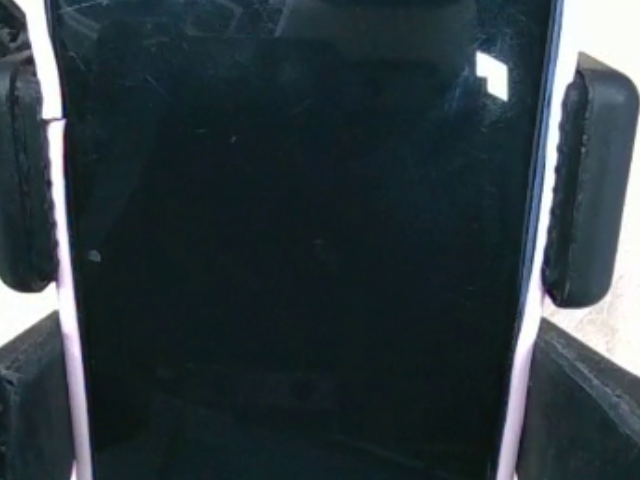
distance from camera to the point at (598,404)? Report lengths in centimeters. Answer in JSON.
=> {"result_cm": 10.0}
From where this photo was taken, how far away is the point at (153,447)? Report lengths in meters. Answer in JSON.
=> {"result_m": 0.134}
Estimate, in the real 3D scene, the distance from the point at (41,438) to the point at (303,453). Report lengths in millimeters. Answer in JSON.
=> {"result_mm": 42}
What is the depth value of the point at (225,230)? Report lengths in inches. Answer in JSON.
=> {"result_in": 4.7}
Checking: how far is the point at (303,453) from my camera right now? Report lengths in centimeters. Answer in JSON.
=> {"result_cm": 13.3}
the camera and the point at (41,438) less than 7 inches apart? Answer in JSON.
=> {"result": true}
